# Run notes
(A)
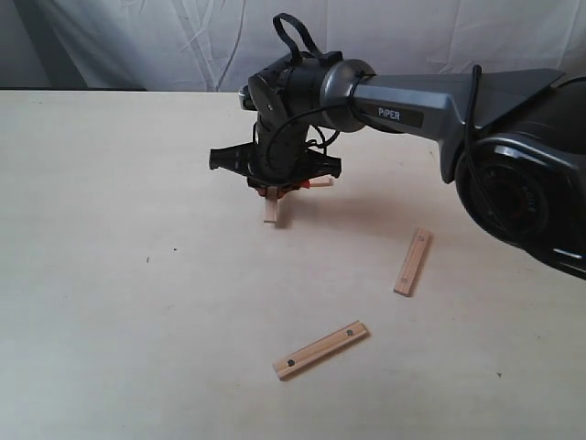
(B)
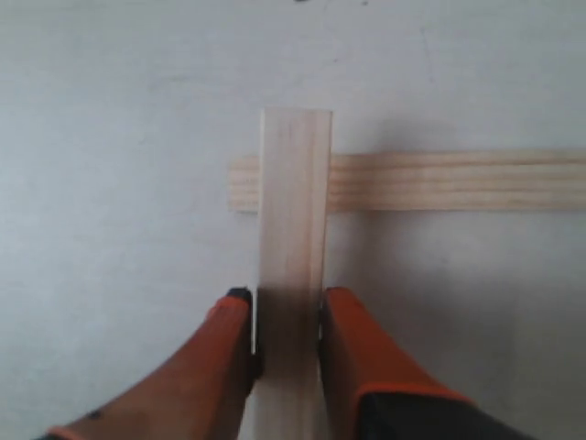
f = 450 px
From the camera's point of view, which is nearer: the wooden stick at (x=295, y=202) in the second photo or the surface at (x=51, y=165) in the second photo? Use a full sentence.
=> Between the wooden stick at (x=295, y=202) in the second photo and the surface at (x=51, y=165) in the second photo, the one that comes first in depth is the wooden stick at (x=295, y=202) in the second photo.
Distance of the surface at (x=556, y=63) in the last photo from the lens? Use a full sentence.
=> The distance from the camera to the surface at (x=556, y=63) in the last photo comes out to 5.5 inches.
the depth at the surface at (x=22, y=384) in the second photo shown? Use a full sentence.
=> The depth of the surface at (x=22, y=384) in the second photo shown is 6.3 inches.
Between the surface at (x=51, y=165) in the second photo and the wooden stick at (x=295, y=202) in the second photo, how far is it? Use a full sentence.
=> As the crow flies, the wooden stick at (x=295, y=202) in the second photo to the surface at (x=51, y=165) in the second photo is 3.9 inches.
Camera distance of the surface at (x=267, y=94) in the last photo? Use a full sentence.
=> As far as I can tell, the surface at (x=267, y=94) in the last photo is 5.9 inches from the camera.
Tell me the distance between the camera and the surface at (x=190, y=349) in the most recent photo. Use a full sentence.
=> The camera depth at the surface at (x=190, y=349) in the most recent photo is 3.3 inches.
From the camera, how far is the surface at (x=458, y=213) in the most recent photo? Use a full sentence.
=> Seen from the camera, the surface at (x=458, y=213) in the most recent photo lies at a depth of 5.6 inches.
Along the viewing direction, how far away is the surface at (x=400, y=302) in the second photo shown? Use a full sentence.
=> The distance from the camera to the surface at (x=400, y=302) in the second photo shown comes out to 5.6 inches.
